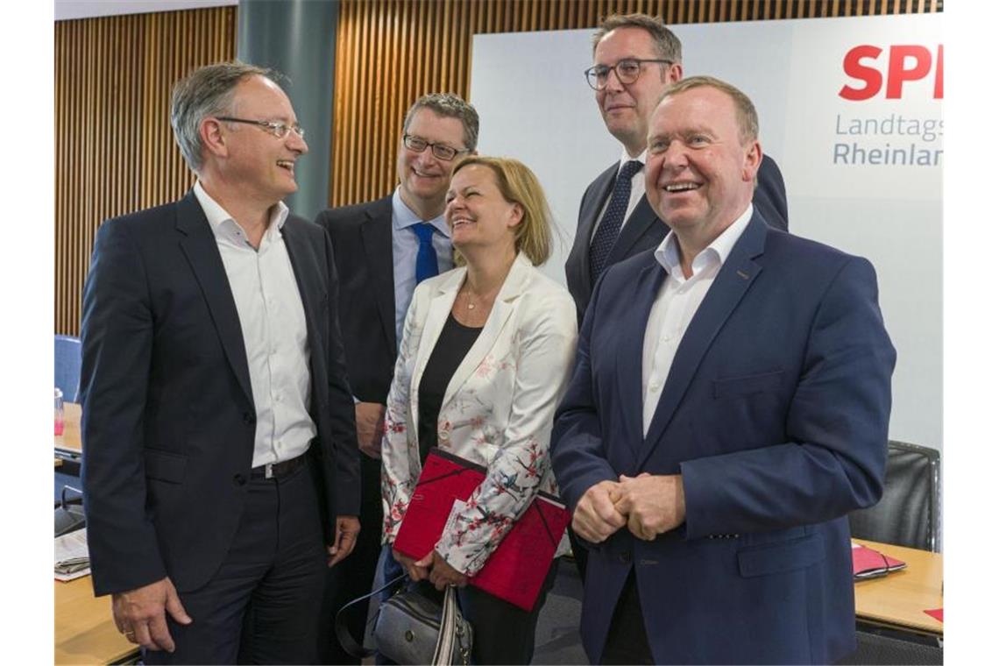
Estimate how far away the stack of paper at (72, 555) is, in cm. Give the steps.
Edge pixels: (72, 531), (72, 580)
True size: about 15.2 cm
Size in the image = 580 - 531 = 49 px
Focal length: about 910 px
Depth = focal length * true size / size in the image = 910 * 15.2 / 49 = 282.3 cm
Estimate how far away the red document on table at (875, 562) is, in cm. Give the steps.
Edge pixels: (852, 565), (906, 565)
True size: about 17.1 cm
Size in the image = 906 - 852 = 54 px
Depth = focal length * true size / size in the image = 910 * 17.1 / 54 = 288.2 cm
